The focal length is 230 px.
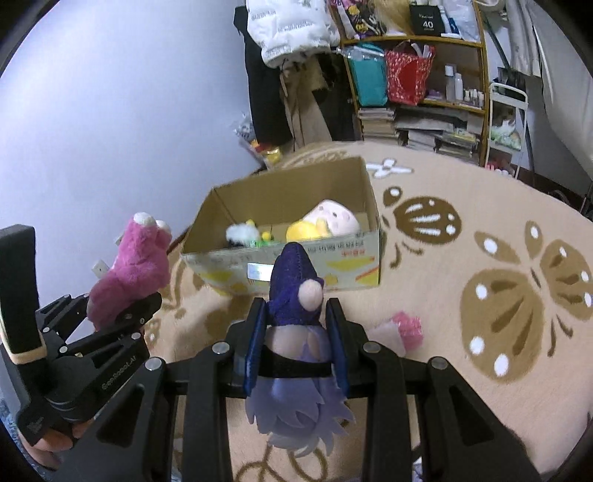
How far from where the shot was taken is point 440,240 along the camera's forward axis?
29.2cm

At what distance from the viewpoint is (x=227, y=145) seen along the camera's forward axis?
1.18 metres

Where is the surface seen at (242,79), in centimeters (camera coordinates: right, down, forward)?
(-31.5, -97.0, 104.1)

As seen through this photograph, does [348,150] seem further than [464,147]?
No

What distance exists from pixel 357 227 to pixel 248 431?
299mm

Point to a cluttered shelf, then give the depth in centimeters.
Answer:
(419,74), 64.5 centimeters

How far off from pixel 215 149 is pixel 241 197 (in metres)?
0.97

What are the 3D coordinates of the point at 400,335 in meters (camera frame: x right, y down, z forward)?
(0.109, 0.094, 0.210)

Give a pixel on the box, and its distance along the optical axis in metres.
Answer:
(353, 264), 0.246 metres

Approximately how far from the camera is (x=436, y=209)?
0.33 meters

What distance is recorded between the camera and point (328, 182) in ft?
1.08

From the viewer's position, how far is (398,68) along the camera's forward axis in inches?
26.45

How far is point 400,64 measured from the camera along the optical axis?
0.65 meters

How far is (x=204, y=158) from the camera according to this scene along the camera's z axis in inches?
43.76

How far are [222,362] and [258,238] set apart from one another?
30.2 cm

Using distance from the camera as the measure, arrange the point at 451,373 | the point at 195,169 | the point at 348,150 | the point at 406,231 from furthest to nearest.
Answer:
1. the point at 195,169
2. the point at 348,150
3. the point at 406,231
4. the point at 451,373

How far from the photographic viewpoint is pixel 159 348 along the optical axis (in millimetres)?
292

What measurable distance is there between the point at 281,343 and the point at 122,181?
1155mm

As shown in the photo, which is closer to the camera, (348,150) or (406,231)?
(406,231)
